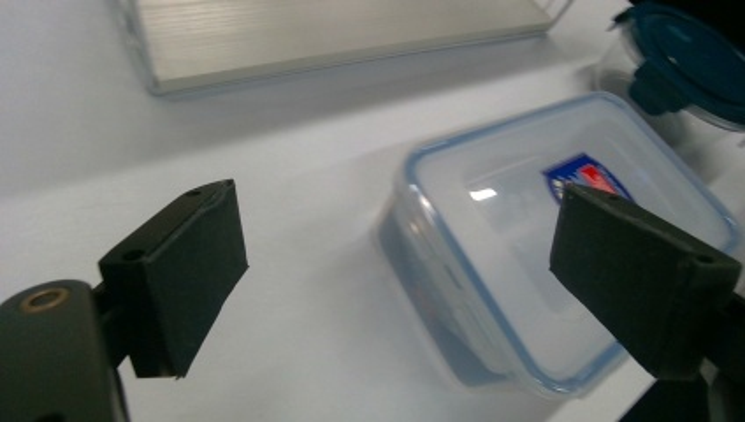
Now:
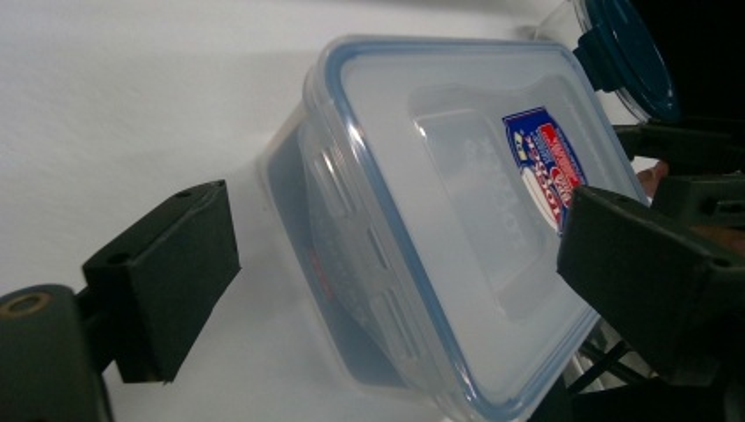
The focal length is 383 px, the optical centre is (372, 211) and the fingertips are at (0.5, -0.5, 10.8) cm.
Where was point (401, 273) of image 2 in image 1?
[470, 290]
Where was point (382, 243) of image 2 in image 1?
[456, 273]
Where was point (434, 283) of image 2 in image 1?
[495, 295]
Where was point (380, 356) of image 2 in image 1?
[470, 353]
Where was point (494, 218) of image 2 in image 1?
[542, 247]
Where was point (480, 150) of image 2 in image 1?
[523, 200]
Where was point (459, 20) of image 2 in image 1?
[515, 82]
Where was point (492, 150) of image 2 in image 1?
[533, 198]
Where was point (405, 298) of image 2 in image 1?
[476, 307]
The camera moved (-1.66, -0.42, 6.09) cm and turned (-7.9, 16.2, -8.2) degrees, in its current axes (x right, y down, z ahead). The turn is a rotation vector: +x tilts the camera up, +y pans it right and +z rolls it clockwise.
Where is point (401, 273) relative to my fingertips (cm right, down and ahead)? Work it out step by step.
Same point in image 1: (470, 290)
Lens distortion: small
With the camera's turn undone = (470, 290) rotated by (7.9, -16.2, 8.2) degrees = (351, 240)
Parallax in x = 351 - 401 = -50 px
Pixels from centre = 351 - 372 = -21 px
Depth = (focal length × move right - pixels from centre × move ahead) / parallax = (383 × (-1.66) - (-21) × 6.09) / (-50) = (-635.78 - (-127.89)) / (-50) = -507.89 / (-50) = 10.2 cm
Right of the camera = (x - centre x) × depth / focal length = (401 - 372) × 10.2 / 383 = 0.8 cm
Down from the camera = (y - centre y) × depth / focal length = (273 - 211) × 10.2 / 383 = 1.7 cm
Offset = (right, down, depth) - fingertips = (0.8, 1.7, 10.2) - (0.5, -0.5, 10.8) = (0.3, 2.2, -0.6) cm
Between the fingers? no
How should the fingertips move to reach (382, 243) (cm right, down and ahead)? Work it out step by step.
Same point in image 1: (456, 273)
Lens distortion: small
With the camera's turn undone = (456, 273) rotated by (7.9, -16.2, 8.2) degrees = (341, 222)
Parallax in x = 341 - 382 = -41 px
Pixels from centre = 341 - 372 = -31 px
Depth = (focal length × move right - pixels from centre × move ahead) / parallax = (383 × (-1.66) - (-31) × 6.09) / (-41) = (-635.78 - (-188.79)) / (-41) = -446.99 / (-41) = 10.9 cm
Right of the camera = (x - centre x) × depth / focal length = (382 - 372) × 10.9 / 383 = 0.3 cm
Down from the camera = (y - centre y) × depth / focal length = (243 - 211) × 10.9 / 383 = 0.9 cm
Offset = (right, down, depth) - fingertips = (0.3, 0.9, 10.9) - (0.5, -0.5, 10.8) = (-0.2, 1.4, 0.1) cm
Between the fingers? maybe
